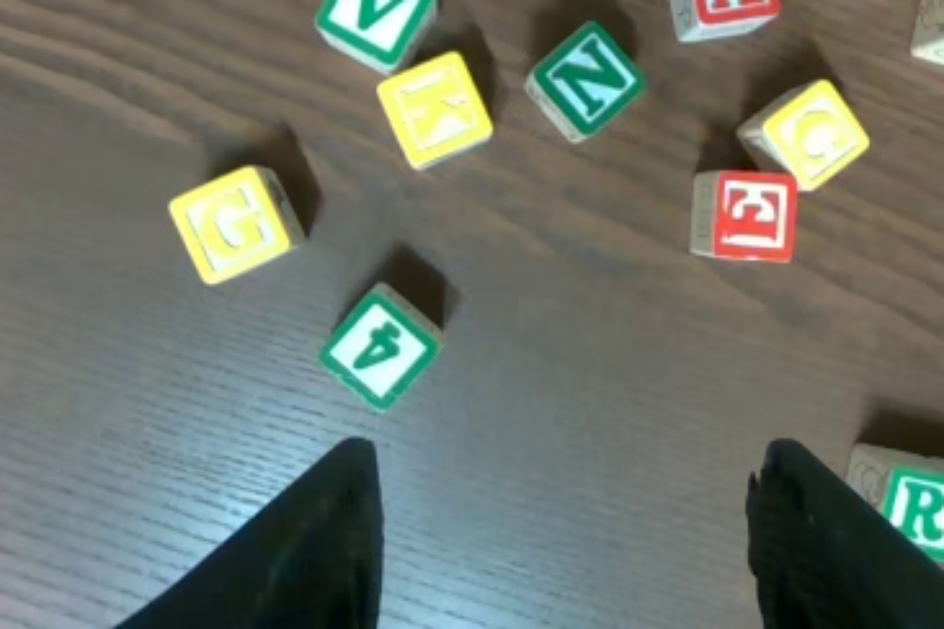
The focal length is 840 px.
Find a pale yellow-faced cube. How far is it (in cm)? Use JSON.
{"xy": [803, 137], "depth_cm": 29.3}
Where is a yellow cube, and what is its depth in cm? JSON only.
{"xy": [432, 99], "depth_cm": 27.7}
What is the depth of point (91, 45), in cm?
29.3
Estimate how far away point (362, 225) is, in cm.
30.3
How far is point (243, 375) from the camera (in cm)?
29.7
